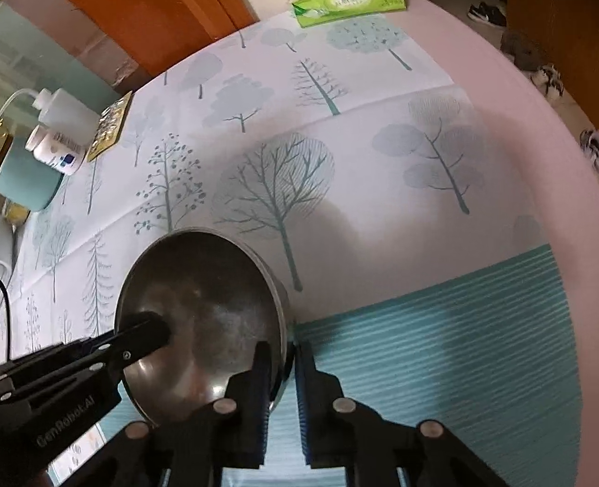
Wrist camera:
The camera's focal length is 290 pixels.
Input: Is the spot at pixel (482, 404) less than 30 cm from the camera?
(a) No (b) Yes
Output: b
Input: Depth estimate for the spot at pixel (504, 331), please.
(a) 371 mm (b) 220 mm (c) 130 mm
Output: c
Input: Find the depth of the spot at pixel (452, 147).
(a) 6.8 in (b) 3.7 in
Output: a
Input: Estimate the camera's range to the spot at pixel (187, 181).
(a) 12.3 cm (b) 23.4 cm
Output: b
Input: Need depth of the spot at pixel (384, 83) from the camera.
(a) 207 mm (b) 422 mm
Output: a
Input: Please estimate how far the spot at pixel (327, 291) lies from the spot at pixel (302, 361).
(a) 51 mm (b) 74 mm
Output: b
